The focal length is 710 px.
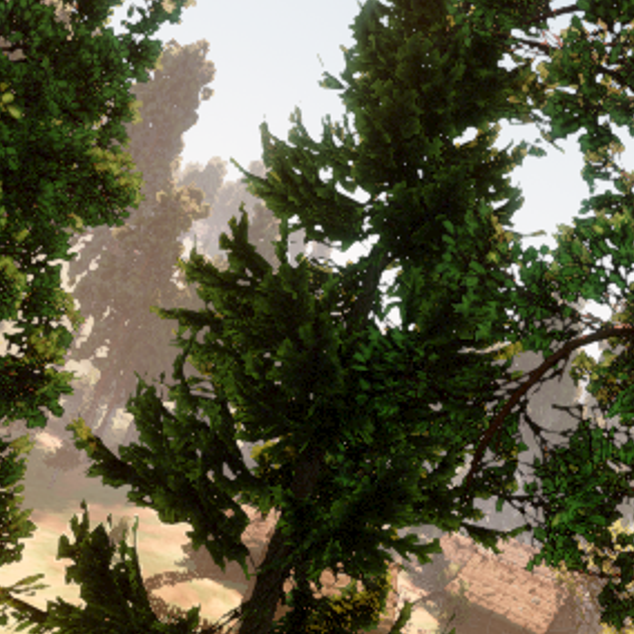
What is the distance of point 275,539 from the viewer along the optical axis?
17.8 meters

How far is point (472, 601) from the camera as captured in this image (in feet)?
255

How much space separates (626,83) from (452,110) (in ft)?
13.9

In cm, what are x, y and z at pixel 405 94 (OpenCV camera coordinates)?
(222, -541, 1680)

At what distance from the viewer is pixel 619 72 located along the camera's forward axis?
48.7 feet

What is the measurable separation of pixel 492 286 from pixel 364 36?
8.38m

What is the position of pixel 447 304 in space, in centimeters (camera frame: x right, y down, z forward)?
(301, -32, 1571)

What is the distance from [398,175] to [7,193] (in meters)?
9.45

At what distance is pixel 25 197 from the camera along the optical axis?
38.7 feet

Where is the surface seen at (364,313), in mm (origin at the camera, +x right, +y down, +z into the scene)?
(1389, -153, 18593)

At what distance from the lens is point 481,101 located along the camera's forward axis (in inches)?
685

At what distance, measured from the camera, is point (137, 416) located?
17.0m

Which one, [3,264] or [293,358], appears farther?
[293,358]

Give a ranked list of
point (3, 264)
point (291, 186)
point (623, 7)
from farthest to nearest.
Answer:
point (291, 186) → point (623, 7) → point (3, 264)

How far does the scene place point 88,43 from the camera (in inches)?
473

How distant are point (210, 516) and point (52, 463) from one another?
242 feet

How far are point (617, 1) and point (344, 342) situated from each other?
8793mm

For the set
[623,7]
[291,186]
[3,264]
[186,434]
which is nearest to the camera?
[3,264]

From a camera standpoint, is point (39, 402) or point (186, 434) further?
point (186, 434)

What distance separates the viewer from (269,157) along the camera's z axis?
1897 centimetres

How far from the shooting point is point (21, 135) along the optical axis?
11.3 m

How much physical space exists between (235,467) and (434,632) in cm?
6903

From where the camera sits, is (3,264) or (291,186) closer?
(3,264)
